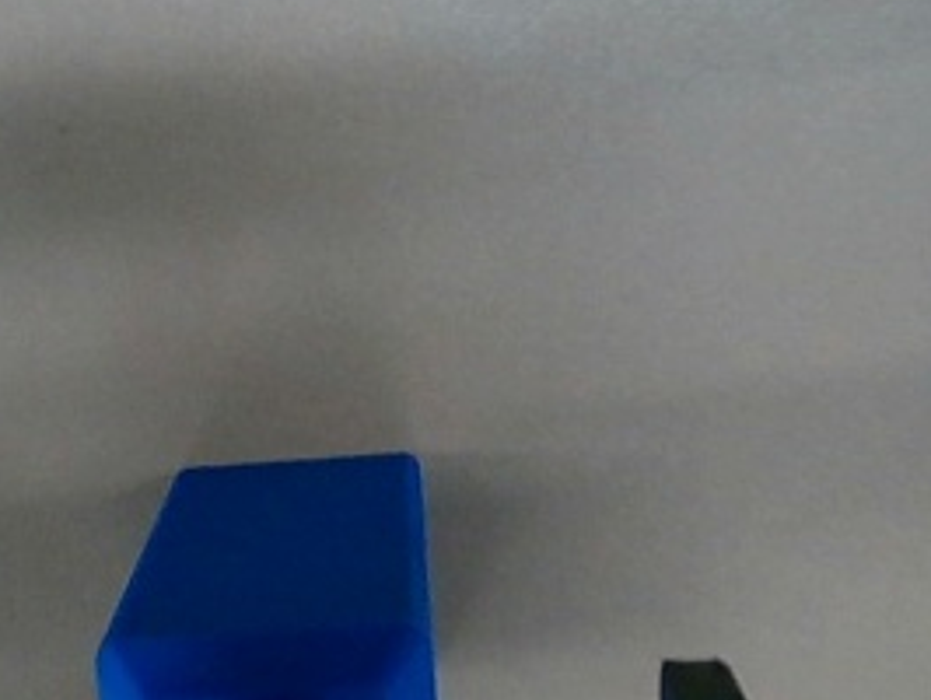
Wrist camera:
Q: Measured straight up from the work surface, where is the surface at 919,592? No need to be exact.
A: about 0 cm
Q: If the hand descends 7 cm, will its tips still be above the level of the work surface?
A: yes
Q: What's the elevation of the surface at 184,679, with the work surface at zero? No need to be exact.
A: about 7 cm
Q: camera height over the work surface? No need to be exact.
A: about 24 cm
